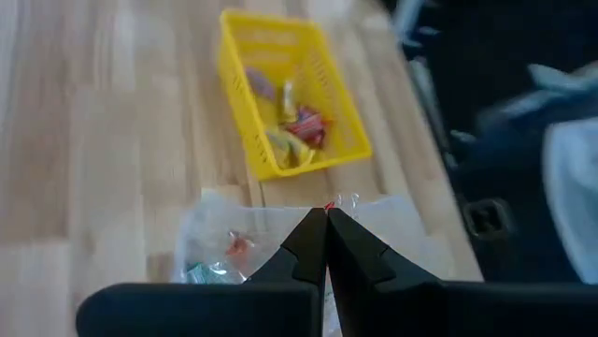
Would point (432,18) be farther from the viewpoint than point (60,232)?
A: Yes
B: No
=> A
Say how far point (432,18) is from point (407,149).
A: 37.3 cm
B: 60.3 cm
=> A
Point (17,275) closer than 34 cm to the lens?
A: Yes
B: No
=> A
How far from the camera would you say point (223,30) is?
A: 25.2 cm
B: 12.0 cm
C: 110.1 cm
D: 52.7 cm
=> A
distance camera point (442,200)
A: 61.1 cm
B: 88.2 cm
C: 42.4 cm
=> C
